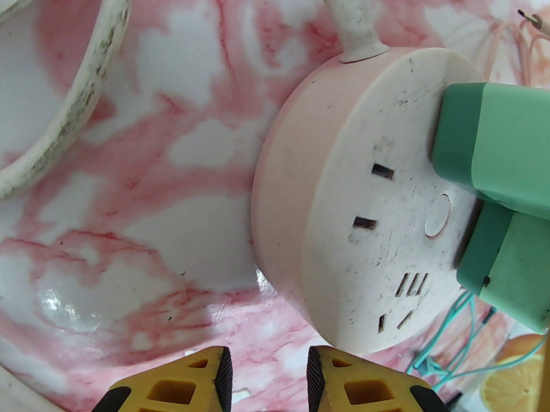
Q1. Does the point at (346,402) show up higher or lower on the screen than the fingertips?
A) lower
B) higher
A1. A

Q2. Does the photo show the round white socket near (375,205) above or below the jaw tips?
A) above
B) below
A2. A

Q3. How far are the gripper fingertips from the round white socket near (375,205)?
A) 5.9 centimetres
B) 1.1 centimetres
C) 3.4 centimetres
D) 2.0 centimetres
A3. A

